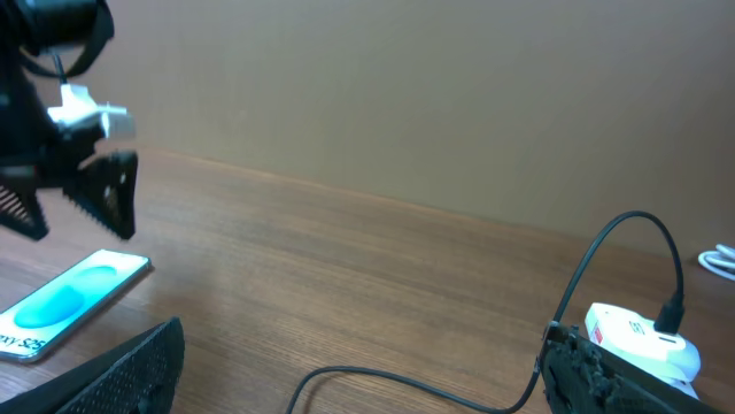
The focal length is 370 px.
| the phone seen at [39, 321] from gripper fingertips (centimetres) | 36.7 |
